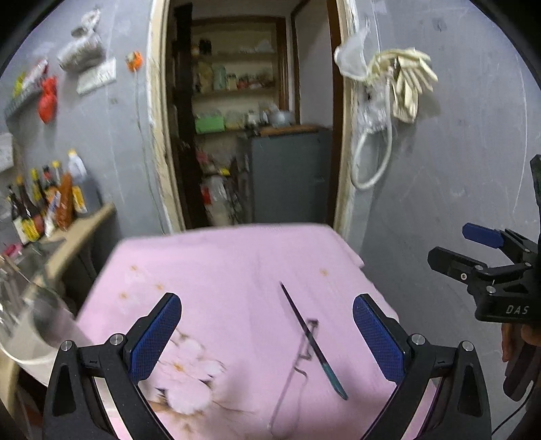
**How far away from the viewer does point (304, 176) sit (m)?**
~1.121 m

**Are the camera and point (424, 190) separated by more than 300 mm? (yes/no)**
yes

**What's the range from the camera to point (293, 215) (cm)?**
~122.6 cm

